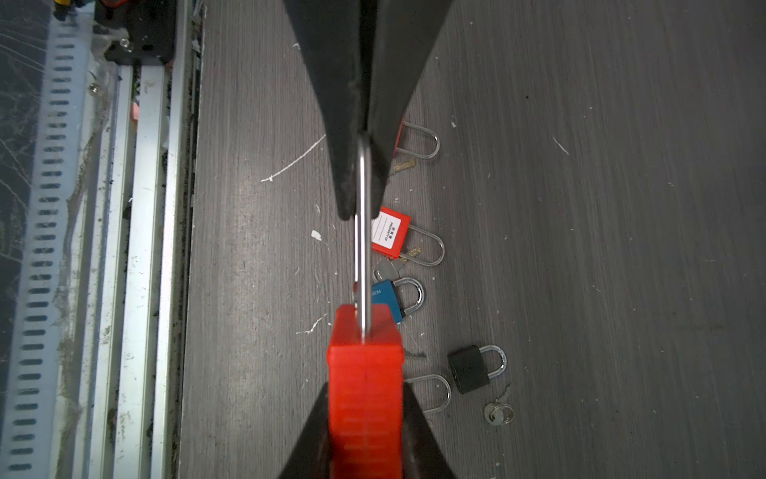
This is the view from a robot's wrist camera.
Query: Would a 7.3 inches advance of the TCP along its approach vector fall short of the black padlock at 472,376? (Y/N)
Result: N
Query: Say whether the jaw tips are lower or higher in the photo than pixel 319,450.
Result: In the photo, the jaw tips appear higher than pixel 319,450.
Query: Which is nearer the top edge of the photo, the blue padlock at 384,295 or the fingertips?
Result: The blue padlock at 384,295 is nearer the top of the photo than the fingertips.
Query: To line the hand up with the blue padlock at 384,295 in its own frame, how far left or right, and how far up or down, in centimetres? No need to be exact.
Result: To center the blue padlock at 384,295 on the tool axis, the gripper moves 2 centimetres right and 6 centimetres down.
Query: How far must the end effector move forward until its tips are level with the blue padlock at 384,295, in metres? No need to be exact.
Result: Close to 0.13 metres.
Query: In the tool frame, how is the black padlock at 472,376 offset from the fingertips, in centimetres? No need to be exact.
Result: It's 10 centimetres right, 12 centimetres down and 10 centimetres forward in the gripper's frame.
